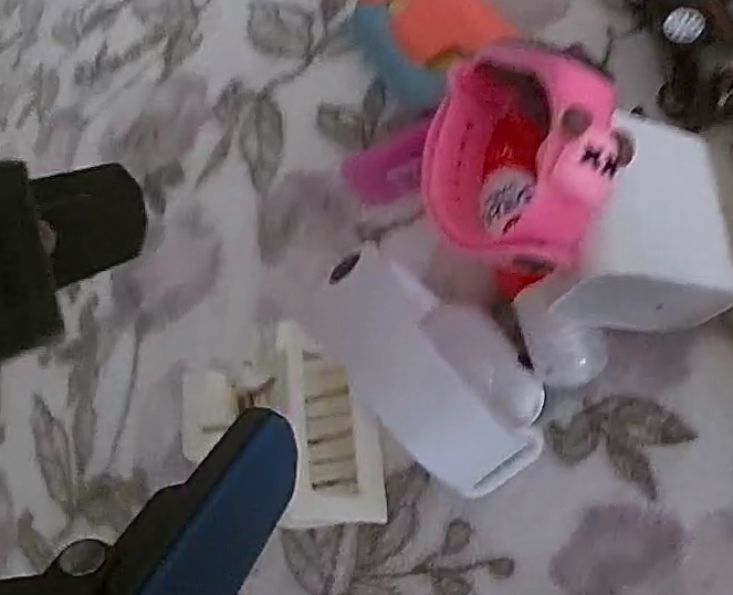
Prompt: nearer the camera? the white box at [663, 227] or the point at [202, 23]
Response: the white box at [663, 227]

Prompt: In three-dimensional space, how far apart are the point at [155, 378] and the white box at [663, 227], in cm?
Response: 18.2 centimetres

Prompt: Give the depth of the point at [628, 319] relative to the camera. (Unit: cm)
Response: 14.9 centimetres

